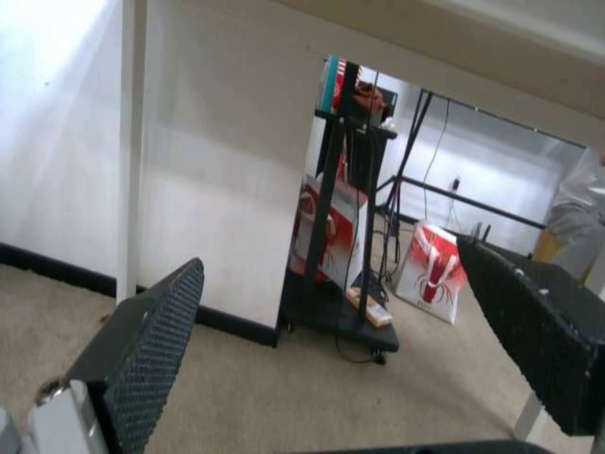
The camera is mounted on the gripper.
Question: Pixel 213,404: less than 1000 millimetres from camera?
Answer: Yes.

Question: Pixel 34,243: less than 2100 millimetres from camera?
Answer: Yes.

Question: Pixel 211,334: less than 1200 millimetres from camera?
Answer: Yes.

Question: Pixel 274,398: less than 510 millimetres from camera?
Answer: No.

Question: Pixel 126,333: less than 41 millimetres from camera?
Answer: No.

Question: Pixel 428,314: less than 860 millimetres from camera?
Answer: No.

